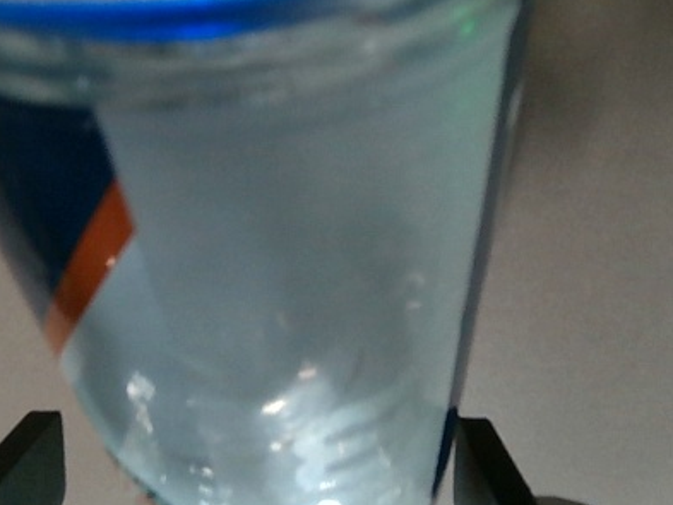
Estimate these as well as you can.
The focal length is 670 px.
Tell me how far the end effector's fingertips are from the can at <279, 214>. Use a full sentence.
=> The gap between the jaw tips and the can at <279, 214> is about 10 cm.
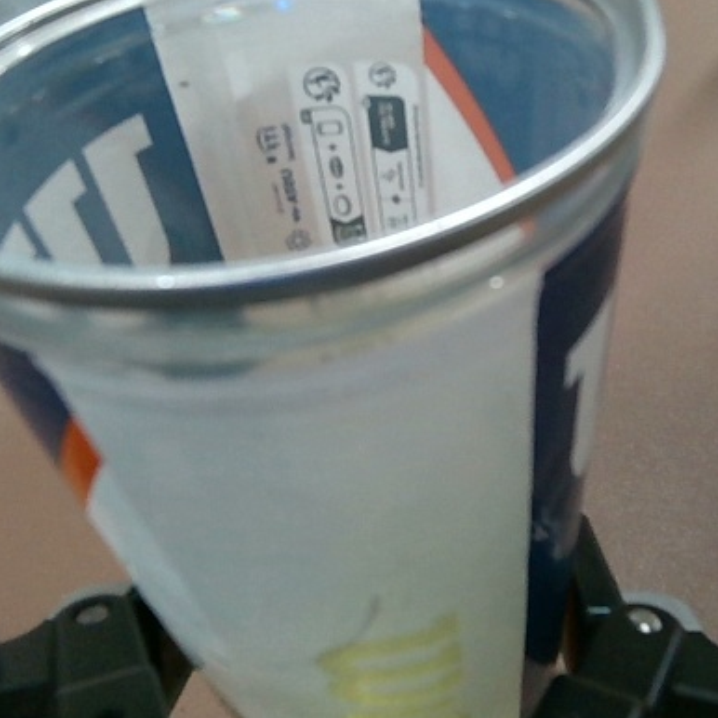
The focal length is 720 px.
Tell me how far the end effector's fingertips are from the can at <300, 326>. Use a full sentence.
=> The gap between the jaw tips and the can at <300, 326> is about 12 cm.
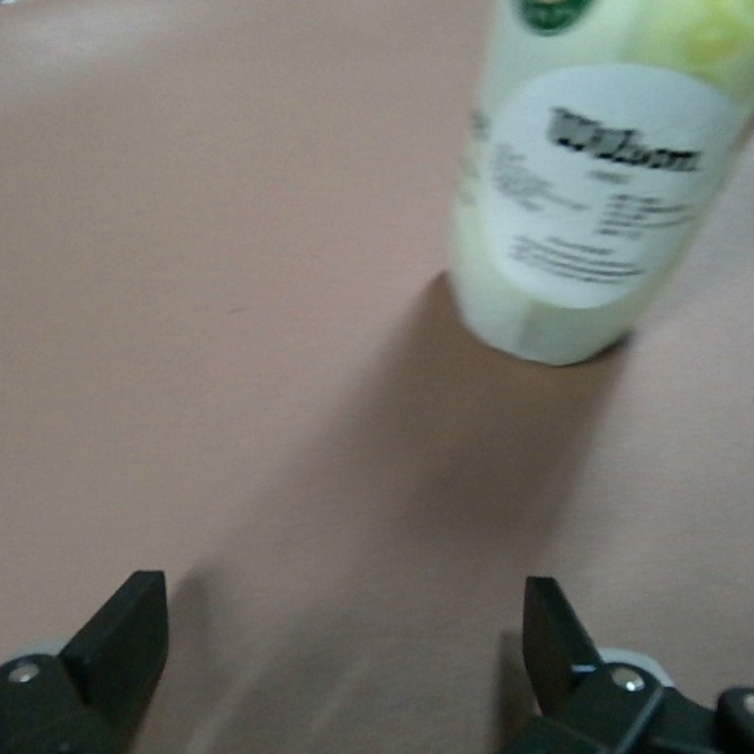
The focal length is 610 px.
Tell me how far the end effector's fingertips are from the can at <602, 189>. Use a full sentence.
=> The gap between the jaw tips and the can at <602, 189> is about 13 cm.
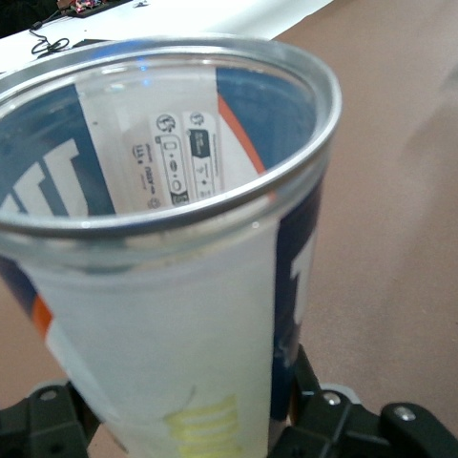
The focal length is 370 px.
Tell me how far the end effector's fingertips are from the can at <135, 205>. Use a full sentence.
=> The gap between the jaw tips and the can at <135, 205> is about 8 cm.
